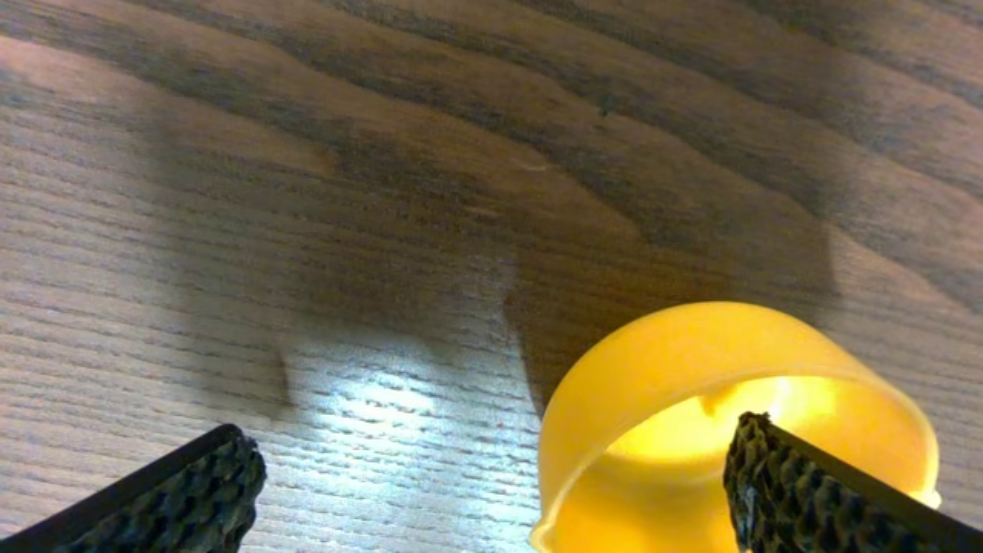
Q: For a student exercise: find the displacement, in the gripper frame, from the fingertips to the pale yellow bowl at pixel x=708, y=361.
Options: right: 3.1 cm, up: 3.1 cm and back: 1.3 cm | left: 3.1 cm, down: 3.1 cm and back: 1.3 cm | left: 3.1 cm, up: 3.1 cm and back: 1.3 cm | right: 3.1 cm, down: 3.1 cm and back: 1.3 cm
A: right: 3.1 cm, up: 3.1 cm and back: 1.3 cm
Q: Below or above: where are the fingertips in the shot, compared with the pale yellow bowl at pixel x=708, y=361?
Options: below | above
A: below
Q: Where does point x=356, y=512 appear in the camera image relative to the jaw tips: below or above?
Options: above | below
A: below
